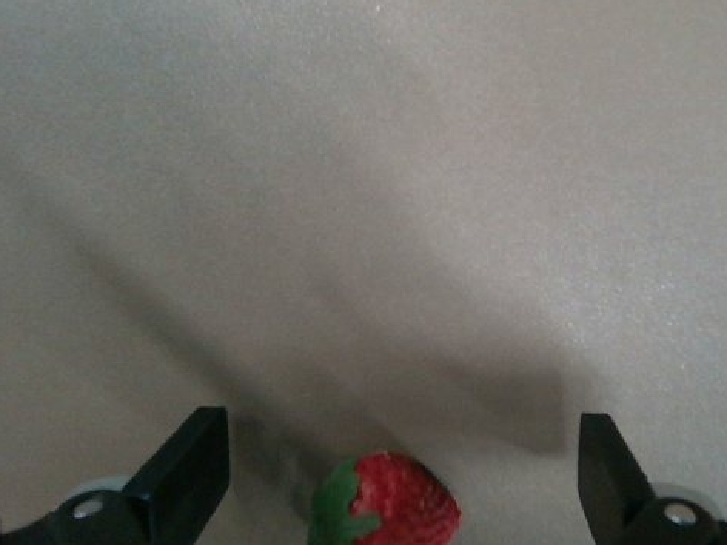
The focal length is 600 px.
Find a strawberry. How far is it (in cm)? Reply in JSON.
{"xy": [384, 518], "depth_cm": 13.2}
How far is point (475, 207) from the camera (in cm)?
15.0
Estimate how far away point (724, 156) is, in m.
0.152
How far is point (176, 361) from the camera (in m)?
0.150
